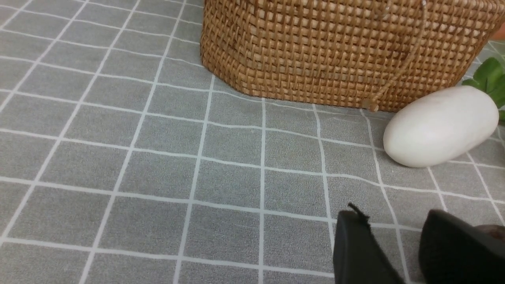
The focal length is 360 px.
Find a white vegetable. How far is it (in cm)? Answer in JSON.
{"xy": [447, 121], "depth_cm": 28.0}
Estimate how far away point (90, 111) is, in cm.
27.5
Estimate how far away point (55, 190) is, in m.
0.222
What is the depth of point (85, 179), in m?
0.232
